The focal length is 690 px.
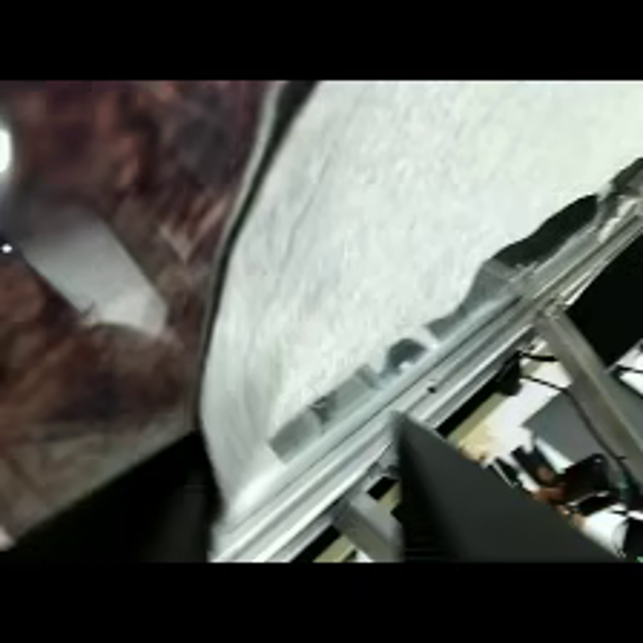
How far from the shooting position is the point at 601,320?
26.57 inches

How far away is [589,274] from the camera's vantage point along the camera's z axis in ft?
1.899

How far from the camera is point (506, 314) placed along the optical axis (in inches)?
20.15

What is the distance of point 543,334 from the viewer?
0.545m
